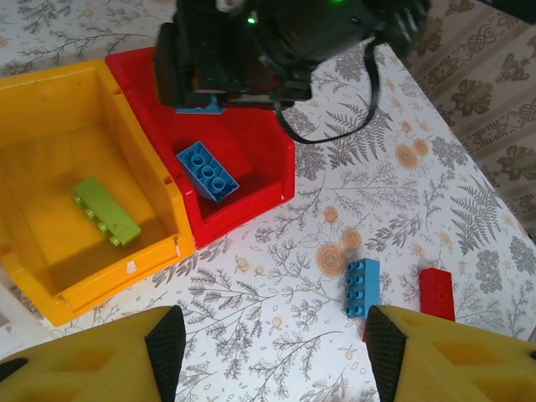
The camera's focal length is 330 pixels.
Query: Suppose someone at the camera is told the green lego at [106, 211] is rightward of the blue lego at [362, 287]. Were they told the truth?
[A] yes
[B] no
Result: B
Query: If the green lego at [106, 211] should be pushed away from the blue lego at [362, 287], do the fingers go on its right or left side in the camera image?
[A] right
[B] left
Result: A
Query: If a gradient fades the image to black at its bottom edge, which of the blue lego at [362, 287] or the green lego at [106, 211] would be dimmed more?
[A] the green lego
[B] the blue lego
Result: B
Query: Which way does the yellow-orange container at [117, 268] travel if it's shoved inward, toward the photo's middle, left or right?
[A] right
[B] left
Result: A
